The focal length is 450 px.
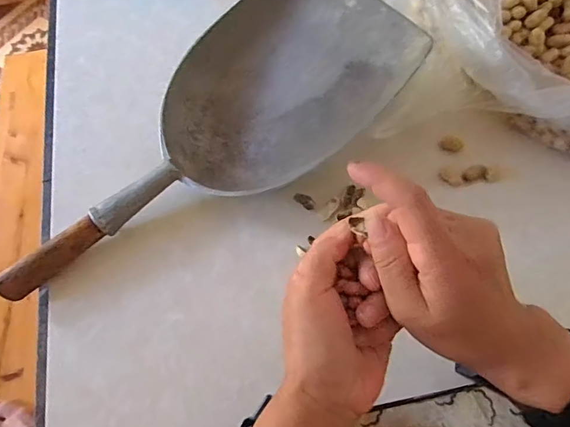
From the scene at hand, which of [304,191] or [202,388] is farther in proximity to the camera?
[304,191]

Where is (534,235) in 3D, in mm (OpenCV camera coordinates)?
(221, 19, 420)

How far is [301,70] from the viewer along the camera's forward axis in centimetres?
45.3

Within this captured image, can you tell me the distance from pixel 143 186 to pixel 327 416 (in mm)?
249

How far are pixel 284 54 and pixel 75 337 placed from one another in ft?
1.09

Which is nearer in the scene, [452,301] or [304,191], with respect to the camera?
[452,301]

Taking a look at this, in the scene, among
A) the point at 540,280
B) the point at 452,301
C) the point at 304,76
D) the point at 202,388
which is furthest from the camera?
the point at 304,76

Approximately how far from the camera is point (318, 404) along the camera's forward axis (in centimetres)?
26.5

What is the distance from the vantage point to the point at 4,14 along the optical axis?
1519 mm

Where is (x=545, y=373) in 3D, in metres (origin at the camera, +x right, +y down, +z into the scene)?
(0.143, 0.088, 0.265)

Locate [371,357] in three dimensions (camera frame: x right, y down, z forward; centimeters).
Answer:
(5.3, 8.9, 28.8)

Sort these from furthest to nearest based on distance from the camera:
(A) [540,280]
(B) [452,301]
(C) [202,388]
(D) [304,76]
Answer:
(D) [304,76], (A) [540,280], (C) [202,388], (B) [452,301]

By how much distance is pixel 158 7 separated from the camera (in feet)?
1.81

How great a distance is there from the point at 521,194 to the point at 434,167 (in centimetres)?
7.9

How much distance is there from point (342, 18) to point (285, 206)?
192 millimetres

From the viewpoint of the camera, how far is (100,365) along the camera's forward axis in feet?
1.21

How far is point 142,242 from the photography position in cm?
41.9

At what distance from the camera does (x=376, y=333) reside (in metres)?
0.28

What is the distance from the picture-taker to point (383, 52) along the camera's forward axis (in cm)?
41.6

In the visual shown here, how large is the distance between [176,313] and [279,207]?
133mm

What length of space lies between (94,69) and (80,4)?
116mm

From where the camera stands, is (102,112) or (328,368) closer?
(328,368)

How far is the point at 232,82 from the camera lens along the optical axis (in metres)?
0.46
